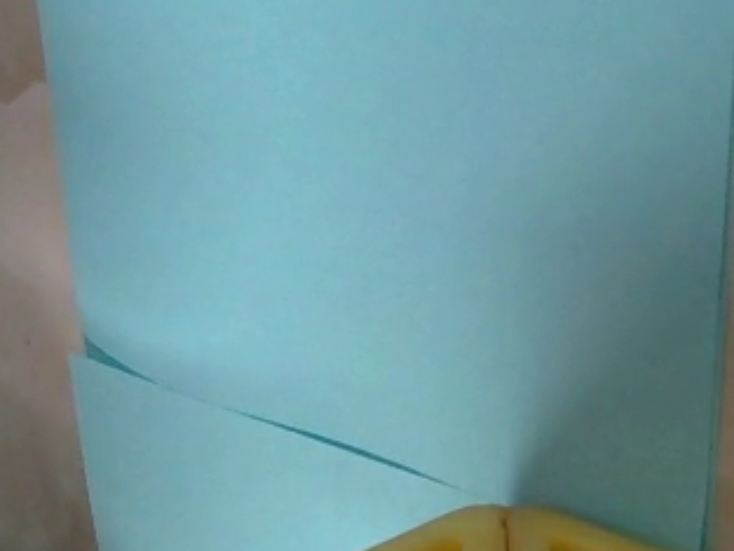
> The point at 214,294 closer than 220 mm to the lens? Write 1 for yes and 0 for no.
1
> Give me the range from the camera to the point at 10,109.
About 150 mm from the camera.
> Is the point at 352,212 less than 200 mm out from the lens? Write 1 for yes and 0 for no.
1
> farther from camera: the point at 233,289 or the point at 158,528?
Looks like the point at 158,528.
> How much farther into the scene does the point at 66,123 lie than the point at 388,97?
Just about 45 mm.
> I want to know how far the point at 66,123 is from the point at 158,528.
It's about 61 mm.
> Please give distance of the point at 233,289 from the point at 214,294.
That's roughly 4 mm.
